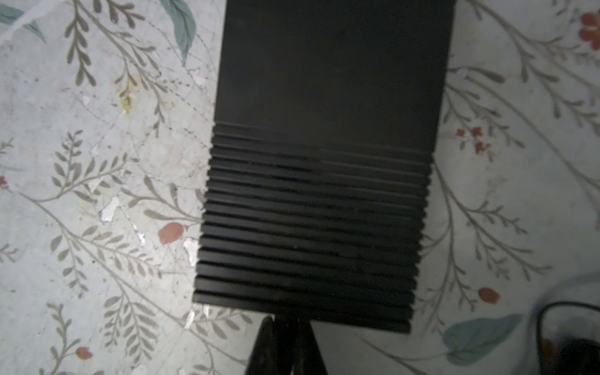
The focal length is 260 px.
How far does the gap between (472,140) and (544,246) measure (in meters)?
0.048

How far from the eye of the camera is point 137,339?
102 millimetres

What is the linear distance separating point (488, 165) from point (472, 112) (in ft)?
0.067

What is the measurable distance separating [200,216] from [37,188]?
6.7 centimetres

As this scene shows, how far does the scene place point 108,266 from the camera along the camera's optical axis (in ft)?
0.330

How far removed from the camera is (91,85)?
97mm

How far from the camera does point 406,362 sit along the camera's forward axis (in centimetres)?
10.6

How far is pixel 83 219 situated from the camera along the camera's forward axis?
9.9cm

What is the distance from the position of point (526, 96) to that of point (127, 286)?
0.172 meters

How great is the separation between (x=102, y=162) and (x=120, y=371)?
0.267ft

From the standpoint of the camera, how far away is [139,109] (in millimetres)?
98

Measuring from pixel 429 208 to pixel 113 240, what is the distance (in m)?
0.127

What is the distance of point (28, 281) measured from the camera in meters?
0.100

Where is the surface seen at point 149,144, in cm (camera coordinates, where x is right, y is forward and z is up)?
(-6.0, 9.9, 1.6)

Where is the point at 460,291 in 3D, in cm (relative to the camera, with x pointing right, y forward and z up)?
(6.3, 10.5, -3.9)

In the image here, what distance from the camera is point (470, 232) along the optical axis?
10.4 cm

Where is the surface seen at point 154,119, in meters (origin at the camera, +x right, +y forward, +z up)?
(-0.058, 0.098, 0.025)

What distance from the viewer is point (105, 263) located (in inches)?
3.95
